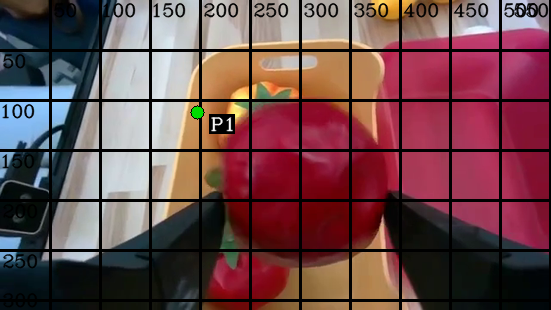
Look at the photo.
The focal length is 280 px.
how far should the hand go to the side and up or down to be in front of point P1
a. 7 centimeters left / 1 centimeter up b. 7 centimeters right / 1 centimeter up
a.
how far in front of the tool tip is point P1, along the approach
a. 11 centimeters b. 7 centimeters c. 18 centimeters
a.
